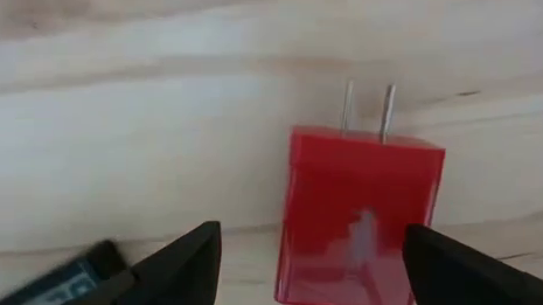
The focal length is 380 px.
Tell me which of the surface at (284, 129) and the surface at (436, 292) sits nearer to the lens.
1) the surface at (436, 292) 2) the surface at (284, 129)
1
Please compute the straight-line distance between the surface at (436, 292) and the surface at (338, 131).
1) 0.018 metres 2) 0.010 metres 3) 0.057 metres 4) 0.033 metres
3
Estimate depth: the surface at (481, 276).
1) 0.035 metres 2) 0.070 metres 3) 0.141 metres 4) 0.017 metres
2
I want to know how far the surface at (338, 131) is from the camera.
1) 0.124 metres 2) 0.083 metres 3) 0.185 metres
1
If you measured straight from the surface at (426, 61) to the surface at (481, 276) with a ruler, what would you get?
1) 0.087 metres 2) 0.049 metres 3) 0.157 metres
1
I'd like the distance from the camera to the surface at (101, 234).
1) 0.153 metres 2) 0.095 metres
1
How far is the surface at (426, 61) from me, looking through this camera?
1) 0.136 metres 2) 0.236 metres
1
